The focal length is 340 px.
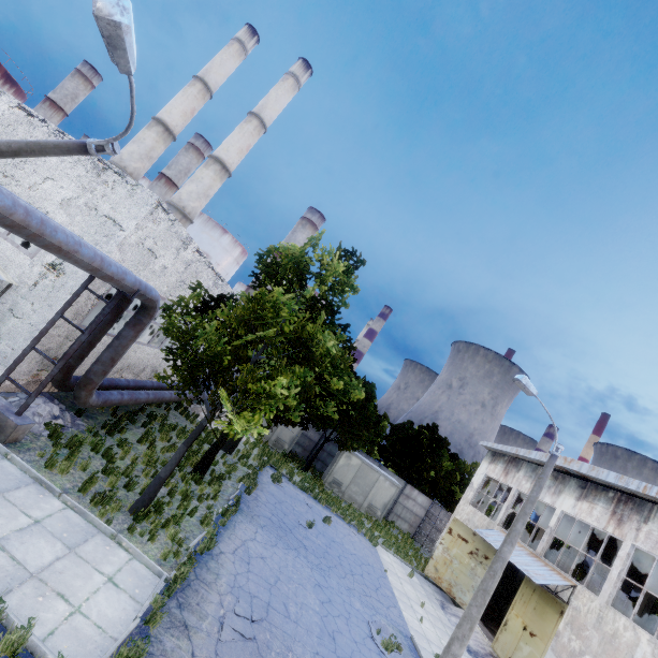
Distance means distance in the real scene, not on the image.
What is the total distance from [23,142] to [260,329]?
605 centimetres

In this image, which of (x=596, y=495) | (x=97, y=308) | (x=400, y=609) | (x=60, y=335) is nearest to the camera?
(x=60, y=335)

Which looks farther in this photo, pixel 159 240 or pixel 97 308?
pixel 97 308

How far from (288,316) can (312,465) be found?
22306 millimetres

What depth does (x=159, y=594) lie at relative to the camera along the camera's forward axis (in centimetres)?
773

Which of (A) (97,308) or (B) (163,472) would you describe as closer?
(B) (163,472)

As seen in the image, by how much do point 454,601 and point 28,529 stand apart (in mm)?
23416

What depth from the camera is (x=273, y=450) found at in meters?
27.6

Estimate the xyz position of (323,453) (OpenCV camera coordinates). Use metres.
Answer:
(-0.51, 11.41, 31.50)

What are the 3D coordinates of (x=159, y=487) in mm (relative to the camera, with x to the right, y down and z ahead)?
(-4811, 4505, 9760)

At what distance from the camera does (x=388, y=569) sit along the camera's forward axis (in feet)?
62.8

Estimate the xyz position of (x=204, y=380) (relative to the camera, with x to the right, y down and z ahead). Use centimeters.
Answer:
(-364, 151, 1003)

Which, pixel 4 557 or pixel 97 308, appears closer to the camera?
pixel 4 557

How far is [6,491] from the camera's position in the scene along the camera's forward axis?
762 cm

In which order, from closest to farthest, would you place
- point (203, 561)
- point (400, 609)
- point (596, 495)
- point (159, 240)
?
point (203, 561) < point (159, 240) < point (400, 609) < point (596, 495)

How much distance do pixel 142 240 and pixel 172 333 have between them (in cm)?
466

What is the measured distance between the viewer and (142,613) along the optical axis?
6.84m

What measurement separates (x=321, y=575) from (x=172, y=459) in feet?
26.3

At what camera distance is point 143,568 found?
8100 millimetres

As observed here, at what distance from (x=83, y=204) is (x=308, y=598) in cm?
1521

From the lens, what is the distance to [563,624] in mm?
14732

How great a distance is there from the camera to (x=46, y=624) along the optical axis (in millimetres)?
5718

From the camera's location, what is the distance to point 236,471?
704 inches
